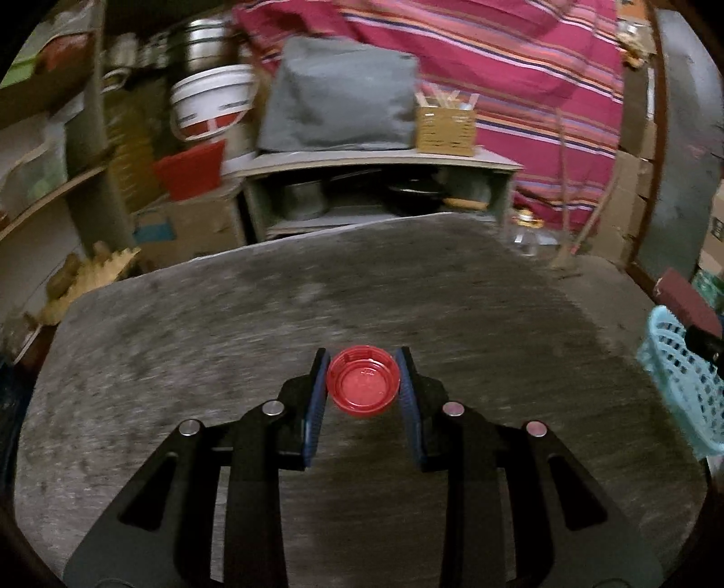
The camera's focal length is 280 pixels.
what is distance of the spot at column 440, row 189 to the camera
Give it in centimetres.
73.9 centimetres
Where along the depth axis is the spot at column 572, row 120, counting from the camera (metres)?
0.848 metres
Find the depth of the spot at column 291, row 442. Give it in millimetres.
65 millimetres
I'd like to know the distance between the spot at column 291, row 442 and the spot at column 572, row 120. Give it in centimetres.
152.5 centimetres
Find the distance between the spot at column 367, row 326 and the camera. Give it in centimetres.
25.2 centimetres
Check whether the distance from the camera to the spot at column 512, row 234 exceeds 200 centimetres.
no
